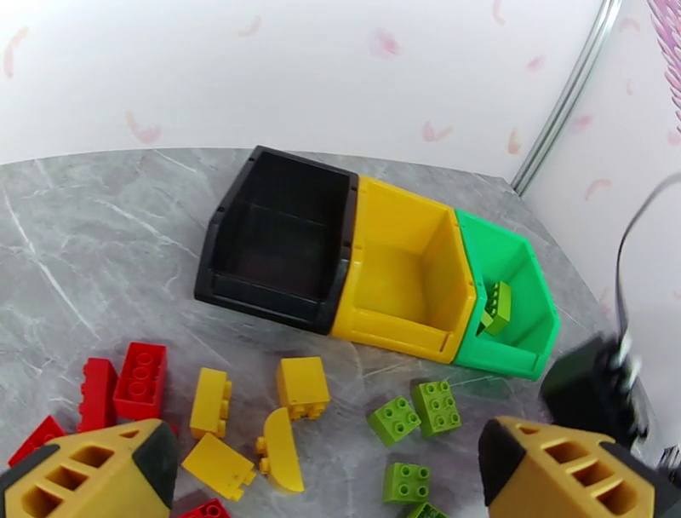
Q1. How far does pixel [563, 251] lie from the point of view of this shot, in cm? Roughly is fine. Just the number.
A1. 66

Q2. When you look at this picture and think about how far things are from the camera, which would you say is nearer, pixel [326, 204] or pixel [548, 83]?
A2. pixel [326, 204]

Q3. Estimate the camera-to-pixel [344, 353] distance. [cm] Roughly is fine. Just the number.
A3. 32

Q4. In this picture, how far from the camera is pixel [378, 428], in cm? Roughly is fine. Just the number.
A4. 27

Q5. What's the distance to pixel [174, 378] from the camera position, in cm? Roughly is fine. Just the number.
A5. 26

